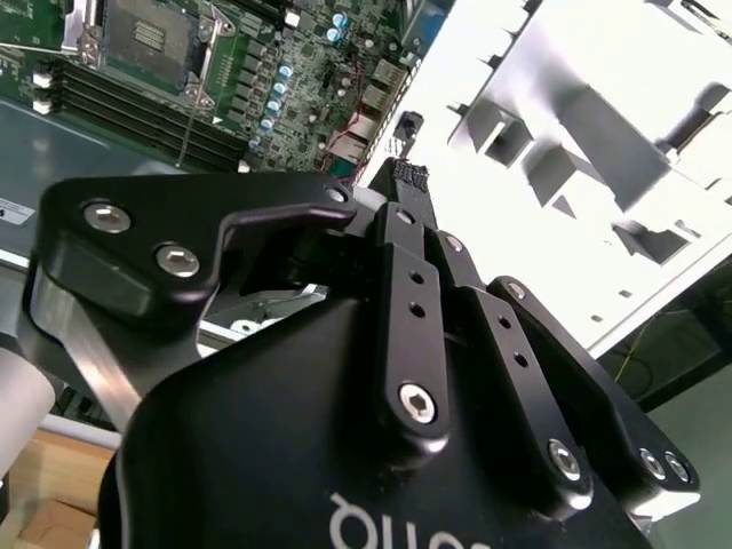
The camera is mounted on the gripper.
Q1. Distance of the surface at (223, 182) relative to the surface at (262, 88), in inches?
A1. I'd say 9.9 in.

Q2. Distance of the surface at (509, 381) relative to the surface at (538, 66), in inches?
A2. I'd say 11.8 in.

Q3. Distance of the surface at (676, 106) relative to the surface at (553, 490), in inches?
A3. I'd say 14.2 in.

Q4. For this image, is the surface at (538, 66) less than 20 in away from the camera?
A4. Yes.

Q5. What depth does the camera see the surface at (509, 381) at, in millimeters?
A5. Estimated at 86 mm.

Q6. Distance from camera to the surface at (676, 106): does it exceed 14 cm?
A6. Yes.

